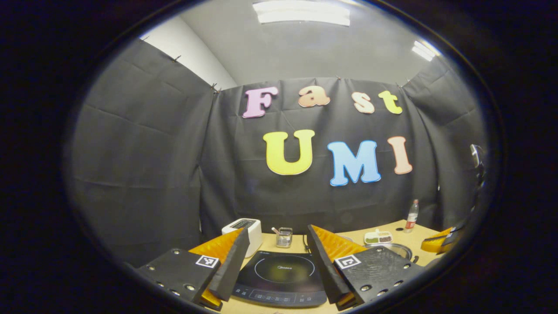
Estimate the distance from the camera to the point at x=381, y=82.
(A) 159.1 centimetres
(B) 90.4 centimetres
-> B
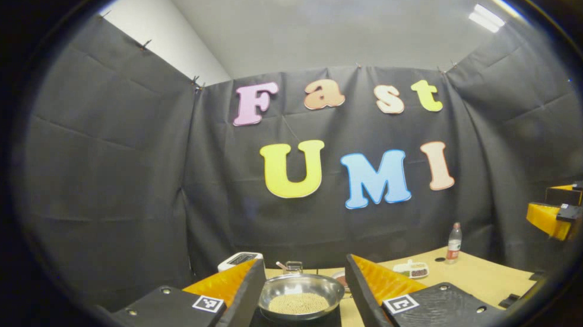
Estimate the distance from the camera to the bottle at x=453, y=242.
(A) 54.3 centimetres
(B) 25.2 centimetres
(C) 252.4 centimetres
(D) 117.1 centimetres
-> A
